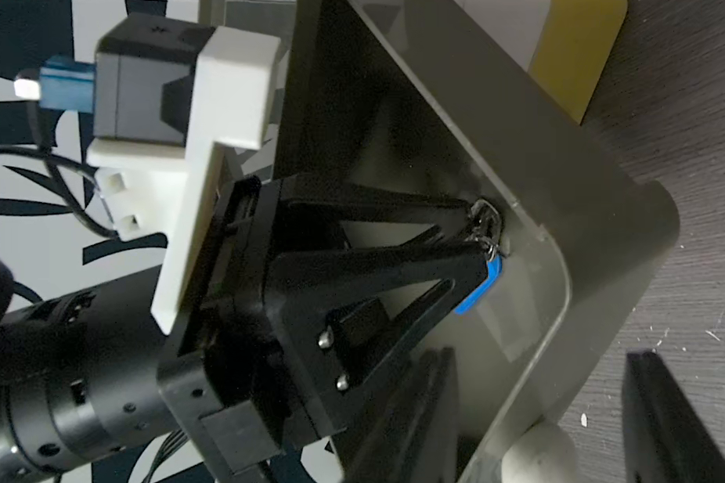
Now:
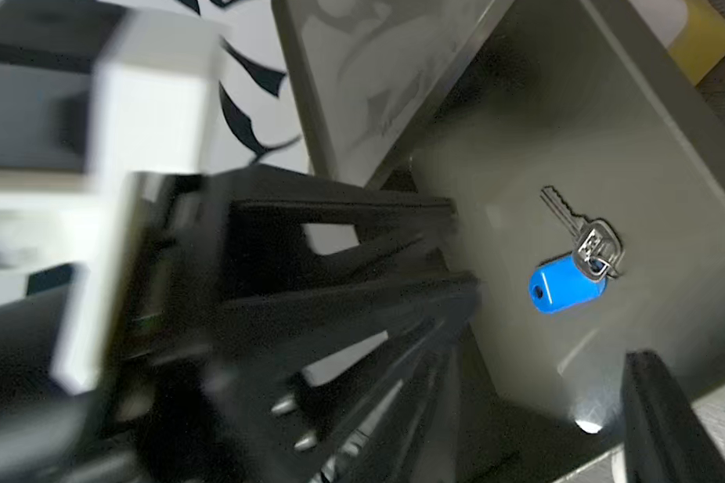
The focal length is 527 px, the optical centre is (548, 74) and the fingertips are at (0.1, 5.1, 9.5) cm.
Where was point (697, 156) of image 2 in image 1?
[460, 132]
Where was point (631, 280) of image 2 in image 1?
[517, 255]
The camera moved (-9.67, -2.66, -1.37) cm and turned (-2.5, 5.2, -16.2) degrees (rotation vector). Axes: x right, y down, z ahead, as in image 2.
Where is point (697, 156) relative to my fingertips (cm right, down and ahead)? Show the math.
Same point in image 1: (460, 132)
Lens distortion: small
With the camera's turn undone = (460, 132) rotated by (2.5, -5.2, 16.2) degrees = (401, 76)
Shift in x = 401 - 697 = -296 px
Pixels from centre = 401 - 548 = -147 px
Depth = (focal length * move right - pixels from centre * move ahead) / shift = (527 * (-9.67) - (-147) * (-1.37)) / (-296) = (-5096.09 - 201.39) / (-296) = -5297.48 / (-296) = 17.9 cm
Right of the camera: about 5.1 cm
Down from the camera: about 2.6 cm
Offset = (right, down, depth) - fingertips = (5.1, 2.6, 17.9) - (0.1, 5.1, 9.5) = (5.0, -2.5, 8.4) cm
If I closed now, would that point be between the fingertips? no
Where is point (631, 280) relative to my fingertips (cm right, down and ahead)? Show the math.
Same point in image 1: (517, 255)
Lens distortion: small
With the camera's turn undone = (517, 255) rotated by (2.5, -5.2, 16.2) degrees = (424, 210)
Shift in x = 424 - 631 = -207 px
Pixels from centre = 424 - 548 = -124 px
Depth = (focal length * move right - pixels from centre * move ahead) / shift = (527 * (-9.67) - (-124) * (-1.37)) / (-207) = (-5096.09 - 169.88) / (-207) = -5265.97 / (-207) = 25.4 cm
Right of the camera: about 4.0 cm
Down from the camera: about 9.3 cm
Offset = (right, down, depth) - fingertips = (4.0, 9.3, 25.4) - (0.1, 5.1, 9.5) = (3.9, 4.2, 15.9) cm
If I closed now, would that point be between the fingertips? no
